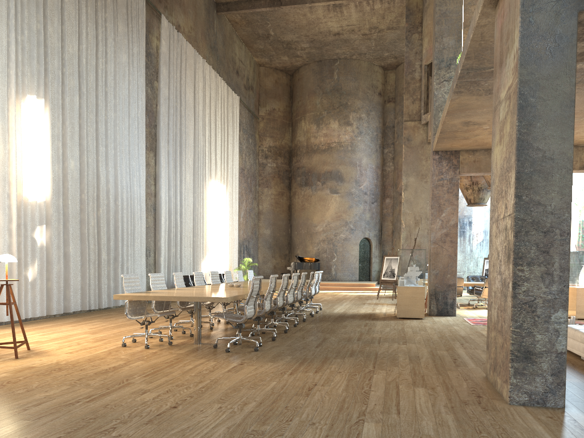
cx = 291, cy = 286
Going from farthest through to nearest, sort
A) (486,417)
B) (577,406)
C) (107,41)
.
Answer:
(107,41) > (577,406) > (486,417)

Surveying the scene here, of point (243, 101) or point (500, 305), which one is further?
point (243, 101)

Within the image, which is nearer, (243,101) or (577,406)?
(577,406)

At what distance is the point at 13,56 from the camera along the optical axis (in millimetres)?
9231

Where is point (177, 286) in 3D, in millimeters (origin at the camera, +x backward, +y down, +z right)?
(-8759, -13, -1998)

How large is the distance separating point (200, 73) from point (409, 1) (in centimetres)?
808

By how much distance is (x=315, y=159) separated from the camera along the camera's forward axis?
84.8ft

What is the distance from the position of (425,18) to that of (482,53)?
13.7m

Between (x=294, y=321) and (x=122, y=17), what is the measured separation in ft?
30.2

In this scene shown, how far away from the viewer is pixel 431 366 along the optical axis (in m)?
5.90

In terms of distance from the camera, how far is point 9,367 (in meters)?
5.63

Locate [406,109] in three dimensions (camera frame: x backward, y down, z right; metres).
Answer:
(-18.55, -6.57, 4.23)

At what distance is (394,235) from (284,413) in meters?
23.7

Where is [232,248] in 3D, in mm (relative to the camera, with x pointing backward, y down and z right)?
(-21987, -1685, -2589)

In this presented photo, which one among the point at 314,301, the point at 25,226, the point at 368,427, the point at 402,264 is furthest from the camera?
the point at 402,264

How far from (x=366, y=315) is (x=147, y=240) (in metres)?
7.00

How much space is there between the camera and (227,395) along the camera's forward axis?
451cm

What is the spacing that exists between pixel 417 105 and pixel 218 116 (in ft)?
25.3

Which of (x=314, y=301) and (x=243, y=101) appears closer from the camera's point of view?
(x=314, y=301)

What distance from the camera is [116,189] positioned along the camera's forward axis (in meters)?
12.7

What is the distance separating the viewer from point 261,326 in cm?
954

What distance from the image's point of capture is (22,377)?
5.14 meters

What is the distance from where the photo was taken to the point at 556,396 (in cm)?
422
